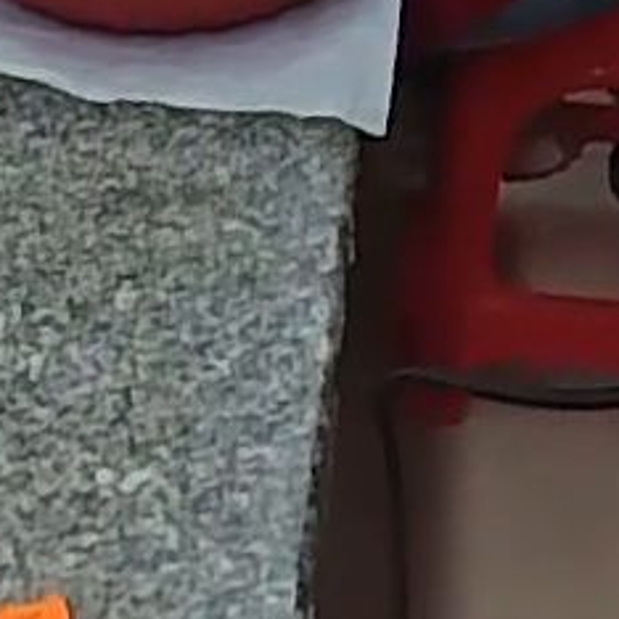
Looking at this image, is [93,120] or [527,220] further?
[527,220]

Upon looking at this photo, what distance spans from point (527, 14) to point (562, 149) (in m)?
0.27

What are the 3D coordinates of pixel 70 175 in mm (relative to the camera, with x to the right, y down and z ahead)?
(-113, -63, 695)

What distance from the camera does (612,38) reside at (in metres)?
1.39

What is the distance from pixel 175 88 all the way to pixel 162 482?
0.25m

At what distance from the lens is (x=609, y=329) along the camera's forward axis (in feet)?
5.14

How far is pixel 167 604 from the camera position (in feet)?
1.67

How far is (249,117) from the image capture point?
2.366 feet

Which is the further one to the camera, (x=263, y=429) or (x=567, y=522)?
(x=567, y=522)

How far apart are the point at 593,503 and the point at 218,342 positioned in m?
1.12

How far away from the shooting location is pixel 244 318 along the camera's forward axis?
619 mm

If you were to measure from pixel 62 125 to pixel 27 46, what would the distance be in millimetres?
55

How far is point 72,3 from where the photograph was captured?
0.77 m

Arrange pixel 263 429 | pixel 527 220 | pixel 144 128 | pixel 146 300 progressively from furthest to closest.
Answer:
1. pixel 527 220
2. pixel 144 128
3. pixel 146 300
4. pixel 263 429

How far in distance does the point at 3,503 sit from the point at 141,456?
53 millimetres

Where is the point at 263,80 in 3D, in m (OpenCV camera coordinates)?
(-0.023, -0.115, 0.737)

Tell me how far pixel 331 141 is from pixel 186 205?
8.3cm

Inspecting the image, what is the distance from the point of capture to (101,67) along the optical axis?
744mm

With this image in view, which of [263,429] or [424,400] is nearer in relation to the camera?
[263,429]

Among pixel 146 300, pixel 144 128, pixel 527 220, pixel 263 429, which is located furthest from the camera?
pixel 527 220

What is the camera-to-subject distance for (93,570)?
52.1cm

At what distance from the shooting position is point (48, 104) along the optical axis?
736 mm

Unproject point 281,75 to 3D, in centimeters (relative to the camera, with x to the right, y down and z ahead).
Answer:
(-1.4, -11.8, 74.1)
